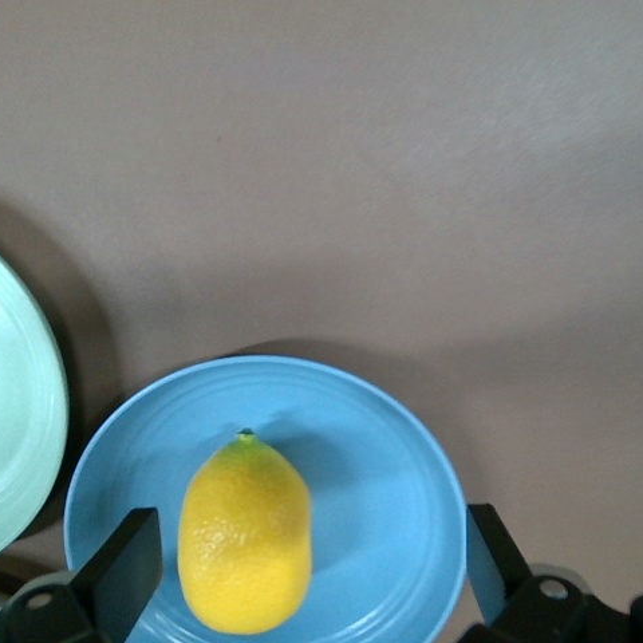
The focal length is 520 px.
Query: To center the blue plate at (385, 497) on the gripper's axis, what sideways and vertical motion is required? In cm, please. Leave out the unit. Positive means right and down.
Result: (3, 4)
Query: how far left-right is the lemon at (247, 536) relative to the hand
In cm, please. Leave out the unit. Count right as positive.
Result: -3
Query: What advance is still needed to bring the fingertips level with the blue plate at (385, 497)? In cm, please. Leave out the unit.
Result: 10
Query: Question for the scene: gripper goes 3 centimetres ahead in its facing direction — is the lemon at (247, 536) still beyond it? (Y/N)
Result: Y
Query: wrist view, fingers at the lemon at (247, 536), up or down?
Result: down
